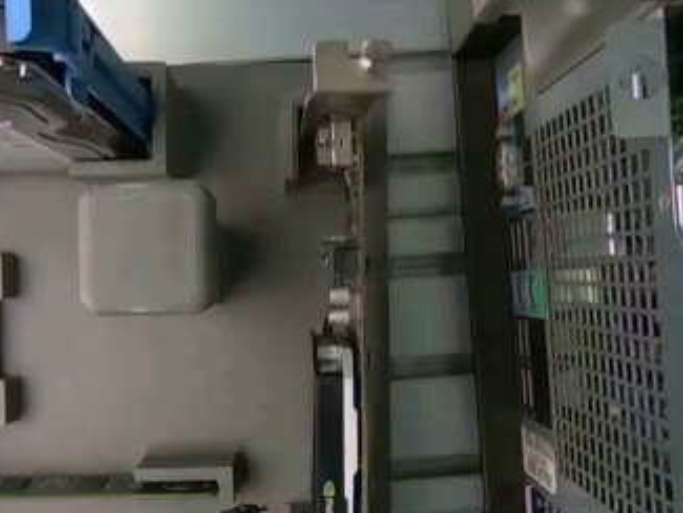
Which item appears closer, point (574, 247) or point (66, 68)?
point (66, 68)

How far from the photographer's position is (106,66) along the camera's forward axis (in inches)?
8.59

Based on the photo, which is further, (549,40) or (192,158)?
(192,158)

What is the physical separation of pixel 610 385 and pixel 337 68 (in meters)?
0.109

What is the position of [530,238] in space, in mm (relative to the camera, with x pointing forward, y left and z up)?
(283, -64, 6)

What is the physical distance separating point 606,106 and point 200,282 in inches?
4.28

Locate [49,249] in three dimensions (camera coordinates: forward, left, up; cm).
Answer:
(31.4, 11.2, 0.3)

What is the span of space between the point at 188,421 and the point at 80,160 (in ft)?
0.351

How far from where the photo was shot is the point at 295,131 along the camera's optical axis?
28.0 centimetres

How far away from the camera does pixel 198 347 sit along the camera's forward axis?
317 millimetres

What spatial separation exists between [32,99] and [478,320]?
0.595 ft

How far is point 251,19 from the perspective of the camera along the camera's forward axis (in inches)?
12.86

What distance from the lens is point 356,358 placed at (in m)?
0.244

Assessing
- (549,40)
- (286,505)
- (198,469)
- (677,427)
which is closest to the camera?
(677,427)

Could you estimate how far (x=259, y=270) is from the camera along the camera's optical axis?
319mm

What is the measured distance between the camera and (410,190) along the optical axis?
0.328 m

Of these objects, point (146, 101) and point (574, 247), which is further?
point (146, 101)

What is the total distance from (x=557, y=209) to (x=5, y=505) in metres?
0.232

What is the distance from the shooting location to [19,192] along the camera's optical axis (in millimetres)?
313

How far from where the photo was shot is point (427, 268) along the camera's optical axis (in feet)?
1.075

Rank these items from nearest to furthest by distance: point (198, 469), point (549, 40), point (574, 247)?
point (574, 247)
point (549, 40)
point (198, 469)

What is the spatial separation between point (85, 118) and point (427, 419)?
17.7 centimetres

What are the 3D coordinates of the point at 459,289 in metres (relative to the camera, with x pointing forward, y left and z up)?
(0.327, -0.046, -0.013)
